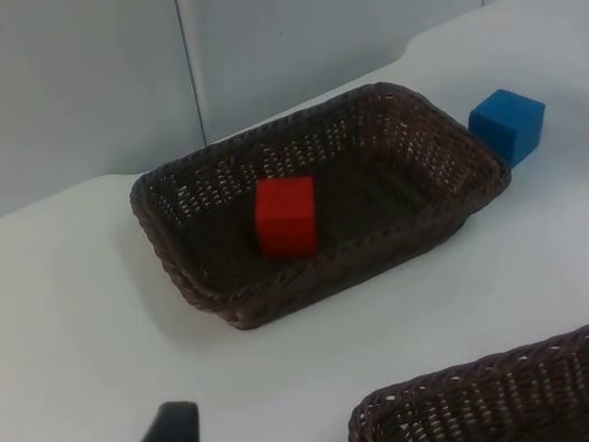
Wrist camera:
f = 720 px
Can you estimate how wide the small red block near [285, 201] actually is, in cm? About 4.9 centimetres, judging by the image.
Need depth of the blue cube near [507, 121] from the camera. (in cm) Estimated at 67.0 centimetres.
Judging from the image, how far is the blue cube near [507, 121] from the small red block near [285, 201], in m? Roughly 0.232 metres.
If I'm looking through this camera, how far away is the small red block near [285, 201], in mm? 609 millimetres or so.
